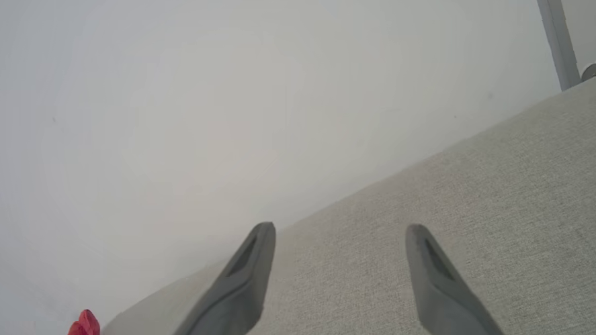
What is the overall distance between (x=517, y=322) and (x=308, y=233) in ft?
0.877

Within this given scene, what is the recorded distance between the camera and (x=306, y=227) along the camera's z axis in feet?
1.447

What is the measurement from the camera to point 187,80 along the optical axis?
1.899 feet

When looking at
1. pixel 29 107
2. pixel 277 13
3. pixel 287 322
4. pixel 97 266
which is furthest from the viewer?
pixel 97 266

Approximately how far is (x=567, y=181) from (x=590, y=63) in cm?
43.7

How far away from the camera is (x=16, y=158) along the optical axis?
0.709 metres

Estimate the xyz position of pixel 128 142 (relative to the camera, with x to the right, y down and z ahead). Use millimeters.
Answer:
(-312, -45, 656)

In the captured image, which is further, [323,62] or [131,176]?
[131,176]

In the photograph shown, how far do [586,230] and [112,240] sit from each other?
2.795ft

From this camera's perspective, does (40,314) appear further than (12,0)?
Yes

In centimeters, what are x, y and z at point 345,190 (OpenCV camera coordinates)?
(9.0, 4.6, 63.1)

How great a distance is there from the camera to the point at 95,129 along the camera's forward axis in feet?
2.135

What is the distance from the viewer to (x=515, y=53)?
0.470 m

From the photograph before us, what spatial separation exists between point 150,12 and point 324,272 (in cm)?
46.9

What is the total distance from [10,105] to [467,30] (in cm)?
79.2

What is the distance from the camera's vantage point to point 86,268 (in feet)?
2.769

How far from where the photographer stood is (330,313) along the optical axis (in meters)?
0.280

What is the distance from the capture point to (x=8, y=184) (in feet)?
2.465

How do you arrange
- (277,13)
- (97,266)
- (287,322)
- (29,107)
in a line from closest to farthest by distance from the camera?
(287,322) < (277,13) < (29,107) < (97,266)

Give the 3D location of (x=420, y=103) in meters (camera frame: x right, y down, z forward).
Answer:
(0.202, -0.106, 0.532)

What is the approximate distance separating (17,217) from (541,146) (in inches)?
39.46

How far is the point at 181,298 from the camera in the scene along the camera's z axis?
0.515m

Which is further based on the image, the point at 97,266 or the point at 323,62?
the point at 97,266
